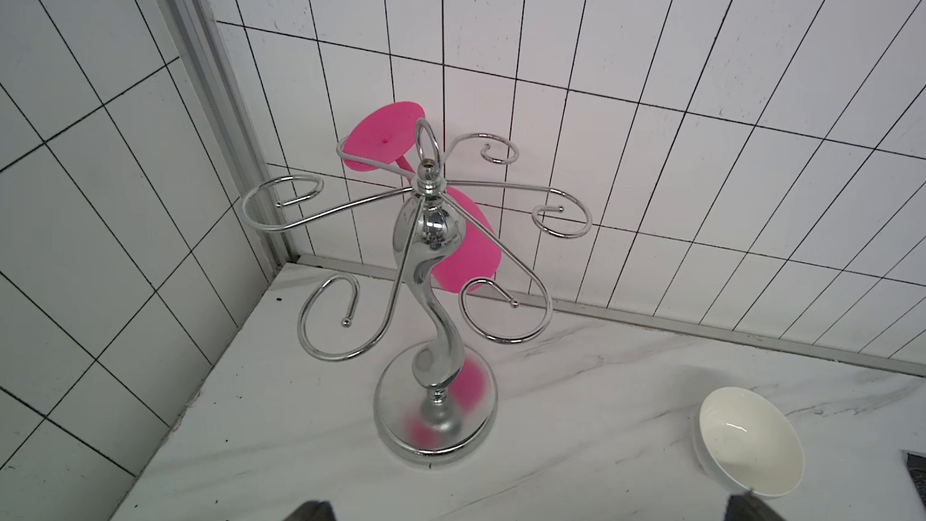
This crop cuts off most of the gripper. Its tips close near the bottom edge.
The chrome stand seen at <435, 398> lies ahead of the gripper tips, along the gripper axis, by 304 millimeters.
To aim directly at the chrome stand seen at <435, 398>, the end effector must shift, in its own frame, down.
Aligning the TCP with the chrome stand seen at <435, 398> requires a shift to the left.
